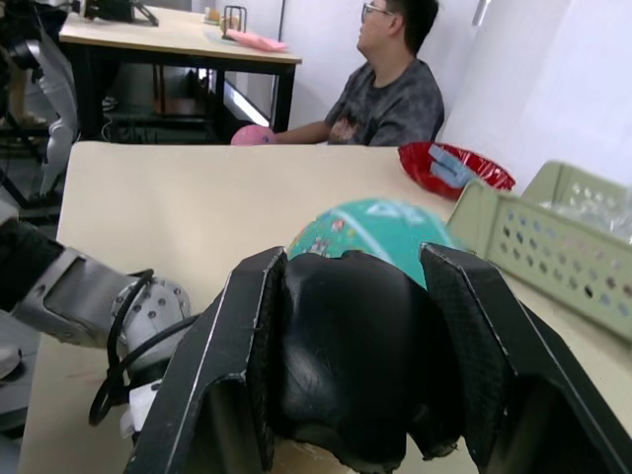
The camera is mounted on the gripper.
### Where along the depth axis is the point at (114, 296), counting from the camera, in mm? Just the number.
286

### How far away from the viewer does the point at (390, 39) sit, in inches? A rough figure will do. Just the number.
44

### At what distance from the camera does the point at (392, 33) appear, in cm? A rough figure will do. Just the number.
111

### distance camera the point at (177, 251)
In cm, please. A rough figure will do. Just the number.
48

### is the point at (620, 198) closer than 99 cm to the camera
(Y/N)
Y.

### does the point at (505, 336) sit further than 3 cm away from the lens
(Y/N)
Y.

